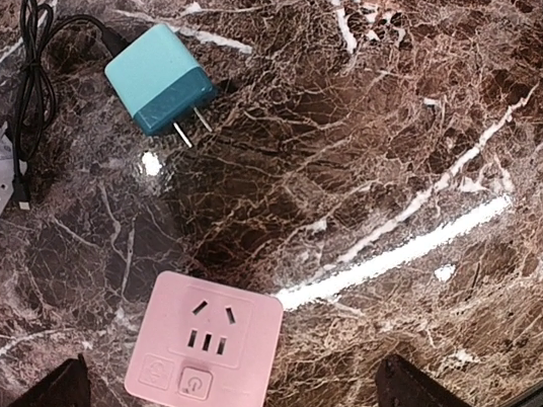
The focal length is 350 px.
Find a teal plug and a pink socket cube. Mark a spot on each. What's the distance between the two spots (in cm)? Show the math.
Teal plug: pixel (160, 83), depth ≈ 15.5 cm
Pink socket cube: pixel (205, 348), depth ≈ 13.7 cm
Difference across the image ≈ 11.9 cm
Depth difference = 15.5 - 13.7 = 1.8 cm
Total distance = √(difference across the image² + depth difference²) = √(11.9² + 1.8²) = 12.0 cm
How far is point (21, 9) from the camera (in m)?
0.156
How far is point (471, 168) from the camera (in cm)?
16.9
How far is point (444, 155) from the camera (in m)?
0.170
